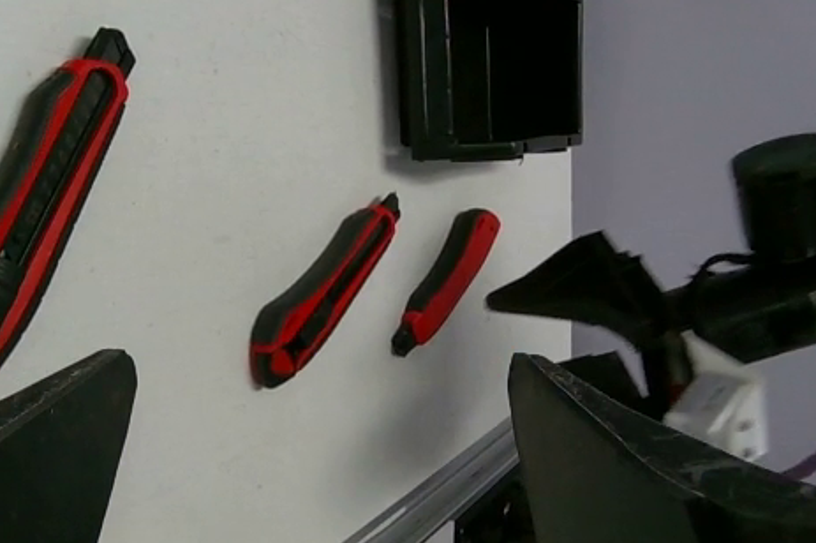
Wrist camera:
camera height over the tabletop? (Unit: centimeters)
About 26.0 cm
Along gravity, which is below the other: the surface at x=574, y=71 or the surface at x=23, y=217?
The surface at x=23, y=217
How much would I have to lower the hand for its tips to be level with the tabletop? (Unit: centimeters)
About 16.8 cm
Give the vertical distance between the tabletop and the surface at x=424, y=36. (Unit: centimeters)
About 3.2 cm
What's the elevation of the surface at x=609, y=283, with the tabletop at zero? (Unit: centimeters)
About 14.5 cm
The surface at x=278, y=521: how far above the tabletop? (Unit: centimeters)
About 0.0 cm
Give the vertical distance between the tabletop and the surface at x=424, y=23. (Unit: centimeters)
About 3.2 cm
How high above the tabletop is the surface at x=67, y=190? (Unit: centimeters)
About 1.6 cm
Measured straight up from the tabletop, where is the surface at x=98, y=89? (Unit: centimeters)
About 1.6 cm
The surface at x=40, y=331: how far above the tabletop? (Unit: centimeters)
About 0.0 cm
